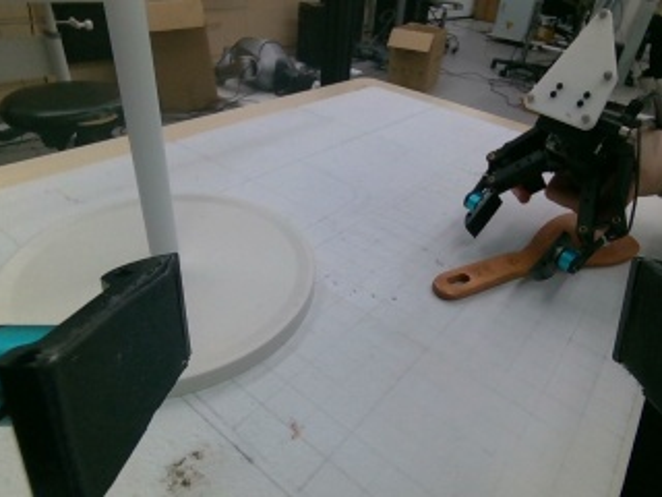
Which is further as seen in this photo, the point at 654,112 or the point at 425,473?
the point at 654,112

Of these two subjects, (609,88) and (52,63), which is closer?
(609,88)

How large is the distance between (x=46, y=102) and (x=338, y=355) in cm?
120.3

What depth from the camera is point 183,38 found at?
83.62 inches

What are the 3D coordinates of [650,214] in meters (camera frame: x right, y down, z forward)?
(0.353, -0.038, 0.473)

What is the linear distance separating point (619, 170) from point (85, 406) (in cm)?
35.9

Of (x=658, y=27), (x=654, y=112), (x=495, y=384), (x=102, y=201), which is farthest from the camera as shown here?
(x=658, y=27)

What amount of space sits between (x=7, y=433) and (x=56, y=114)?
1079mm

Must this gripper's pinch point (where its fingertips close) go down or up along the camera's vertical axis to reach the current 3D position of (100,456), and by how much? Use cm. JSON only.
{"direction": "down", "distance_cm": 2.2}

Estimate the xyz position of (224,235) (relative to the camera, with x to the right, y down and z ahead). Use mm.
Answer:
(-84, -11, 361)

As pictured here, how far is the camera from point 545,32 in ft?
13.897

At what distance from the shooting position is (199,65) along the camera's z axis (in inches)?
87.94

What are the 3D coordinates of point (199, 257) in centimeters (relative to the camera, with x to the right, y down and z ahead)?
(-9.6, 0.7, 33.5)

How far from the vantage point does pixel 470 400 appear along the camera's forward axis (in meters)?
0.259

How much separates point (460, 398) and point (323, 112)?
0.494m

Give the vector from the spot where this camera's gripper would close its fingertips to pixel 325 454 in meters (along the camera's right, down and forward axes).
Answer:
(-0.018, 0.096, 0.114)

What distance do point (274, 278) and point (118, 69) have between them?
157 millimetres

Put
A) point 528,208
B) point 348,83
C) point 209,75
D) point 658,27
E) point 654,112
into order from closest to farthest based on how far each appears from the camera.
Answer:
1. point 654,112
2. point 528,208
3. point 348,83
4. point 209,75
5. point 658,27

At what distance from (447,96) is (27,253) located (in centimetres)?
308.3

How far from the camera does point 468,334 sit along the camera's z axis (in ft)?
0.995

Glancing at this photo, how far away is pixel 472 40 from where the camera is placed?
4.863 m

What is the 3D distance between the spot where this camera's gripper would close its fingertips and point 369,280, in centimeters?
23.2

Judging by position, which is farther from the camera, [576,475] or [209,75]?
[209,75]

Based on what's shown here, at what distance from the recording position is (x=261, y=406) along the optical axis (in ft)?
0.811

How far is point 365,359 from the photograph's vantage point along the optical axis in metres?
0.279

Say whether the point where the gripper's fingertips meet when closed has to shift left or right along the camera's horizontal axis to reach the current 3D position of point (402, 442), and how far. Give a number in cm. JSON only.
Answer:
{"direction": "right", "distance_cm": 2.2}

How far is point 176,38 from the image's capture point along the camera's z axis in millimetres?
2111
